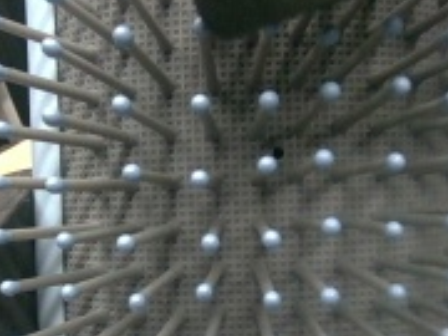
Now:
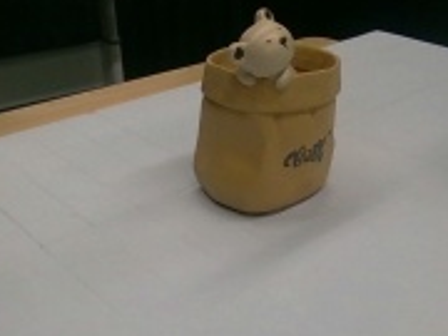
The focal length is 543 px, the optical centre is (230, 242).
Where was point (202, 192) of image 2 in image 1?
out of view
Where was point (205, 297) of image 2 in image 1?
out of view
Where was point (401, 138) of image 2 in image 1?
hidden
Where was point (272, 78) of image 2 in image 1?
out of view
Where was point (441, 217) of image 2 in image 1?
out of view
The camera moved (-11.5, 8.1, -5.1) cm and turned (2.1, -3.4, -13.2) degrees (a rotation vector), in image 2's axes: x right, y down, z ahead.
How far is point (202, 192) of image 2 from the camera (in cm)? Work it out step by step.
In image 1: out of view, so can't triangulate
Estimated depth ≈ 33.1 cm
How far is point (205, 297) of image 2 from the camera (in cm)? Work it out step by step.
In image 1: out of view, so can't triangulate
Estimated depth ≈ 24.8 cm
